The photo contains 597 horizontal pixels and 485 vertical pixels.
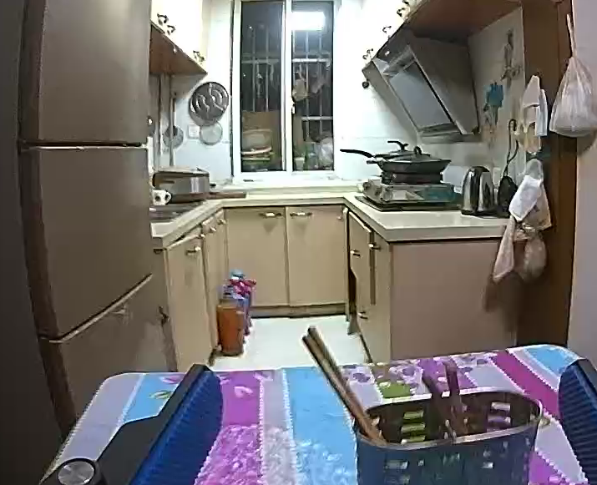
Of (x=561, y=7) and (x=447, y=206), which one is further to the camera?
(x=447, y=206)

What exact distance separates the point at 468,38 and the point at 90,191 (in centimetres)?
201.7

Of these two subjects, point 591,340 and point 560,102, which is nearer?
point 560,102

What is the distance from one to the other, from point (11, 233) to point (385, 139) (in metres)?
3.02

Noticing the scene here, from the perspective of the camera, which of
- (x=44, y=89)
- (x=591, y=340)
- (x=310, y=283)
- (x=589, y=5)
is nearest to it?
(x=44, y=89)

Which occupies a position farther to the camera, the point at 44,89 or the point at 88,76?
the point at 88,76

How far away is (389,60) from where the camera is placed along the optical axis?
2.75m

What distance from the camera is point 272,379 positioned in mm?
770

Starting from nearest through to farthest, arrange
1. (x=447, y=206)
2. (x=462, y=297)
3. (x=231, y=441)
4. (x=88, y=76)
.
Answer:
(x=231, y=441), (x=88, y=76), (x=462, y=297), (x=447, y=206)

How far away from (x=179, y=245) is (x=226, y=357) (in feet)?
3.09

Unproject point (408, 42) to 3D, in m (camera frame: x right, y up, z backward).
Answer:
(0.503, 0.953, -2.283)

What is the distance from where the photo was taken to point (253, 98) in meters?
3.69

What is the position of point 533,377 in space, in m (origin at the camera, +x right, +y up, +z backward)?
(0.350, -0.210, -0.702)

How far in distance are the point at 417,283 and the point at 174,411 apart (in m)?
1.78

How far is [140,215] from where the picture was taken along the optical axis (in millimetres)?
1305

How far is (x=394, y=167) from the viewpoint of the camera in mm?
2445

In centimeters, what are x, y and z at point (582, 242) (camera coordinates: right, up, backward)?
(93.5, -0.5, -152.2)

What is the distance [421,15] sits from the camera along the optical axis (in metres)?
1.99

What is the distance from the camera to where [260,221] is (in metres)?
3.28

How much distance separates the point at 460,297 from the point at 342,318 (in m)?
1.53

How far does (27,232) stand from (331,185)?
2.84 metres

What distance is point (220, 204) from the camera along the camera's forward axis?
312.4 centimetres

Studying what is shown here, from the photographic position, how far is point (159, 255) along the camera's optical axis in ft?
5.96
